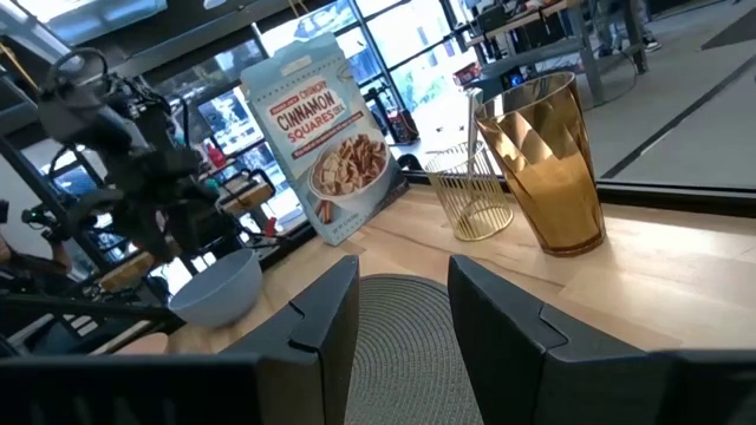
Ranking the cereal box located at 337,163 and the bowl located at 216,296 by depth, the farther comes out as the cereal box.
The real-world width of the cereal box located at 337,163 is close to 18.6 cm.
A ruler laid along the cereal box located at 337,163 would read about 32.0 cm.
